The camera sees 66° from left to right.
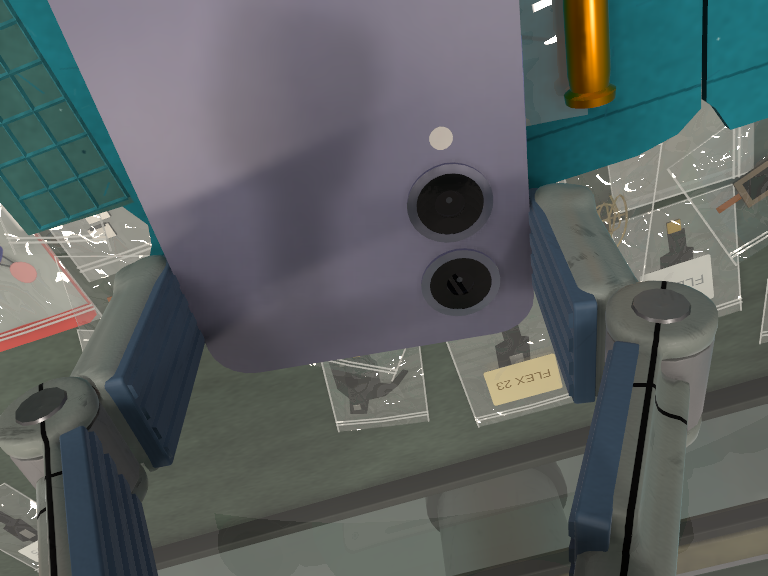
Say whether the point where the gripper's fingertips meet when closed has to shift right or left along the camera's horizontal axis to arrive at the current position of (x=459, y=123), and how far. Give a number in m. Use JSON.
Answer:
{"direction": "right", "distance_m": 0.020}

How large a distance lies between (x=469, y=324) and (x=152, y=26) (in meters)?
0.09

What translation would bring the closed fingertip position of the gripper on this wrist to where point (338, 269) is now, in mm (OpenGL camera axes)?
(-4, 3, 0)

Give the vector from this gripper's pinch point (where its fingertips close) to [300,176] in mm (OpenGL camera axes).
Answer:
(-10, 21, 12)

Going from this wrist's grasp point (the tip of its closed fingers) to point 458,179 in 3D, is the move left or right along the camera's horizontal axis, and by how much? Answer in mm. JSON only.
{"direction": "right", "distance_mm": 20}

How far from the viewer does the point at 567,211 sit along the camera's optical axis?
113 mm

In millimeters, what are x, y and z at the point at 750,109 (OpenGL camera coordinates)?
(85, 41, -138)

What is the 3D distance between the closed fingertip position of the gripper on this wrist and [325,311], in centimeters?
1.1

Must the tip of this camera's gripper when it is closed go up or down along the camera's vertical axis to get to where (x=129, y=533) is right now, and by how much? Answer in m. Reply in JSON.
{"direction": "down", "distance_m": 0.036}

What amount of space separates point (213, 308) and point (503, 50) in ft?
0.26

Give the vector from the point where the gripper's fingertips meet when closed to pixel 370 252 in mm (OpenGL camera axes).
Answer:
(3, 7, 2)

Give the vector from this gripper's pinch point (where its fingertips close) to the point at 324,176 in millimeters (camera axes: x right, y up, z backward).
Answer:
(-6, 21, 12)

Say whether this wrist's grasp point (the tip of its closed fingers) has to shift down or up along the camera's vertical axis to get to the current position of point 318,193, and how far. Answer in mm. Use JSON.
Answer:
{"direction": "up", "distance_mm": 18}

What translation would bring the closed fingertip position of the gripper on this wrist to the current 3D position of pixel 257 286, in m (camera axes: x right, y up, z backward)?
(-0.022, 0.000, -0.002)

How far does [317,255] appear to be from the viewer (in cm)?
12.5

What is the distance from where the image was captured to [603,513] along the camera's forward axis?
62mm

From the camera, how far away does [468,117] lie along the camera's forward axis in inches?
4.32

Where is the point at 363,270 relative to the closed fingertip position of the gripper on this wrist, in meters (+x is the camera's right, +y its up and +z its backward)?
(0.001, 0.003, -0.001)

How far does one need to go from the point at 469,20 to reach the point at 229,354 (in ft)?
0.29

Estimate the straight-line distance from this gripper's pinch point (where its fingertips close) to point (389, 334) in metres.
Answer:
0.02
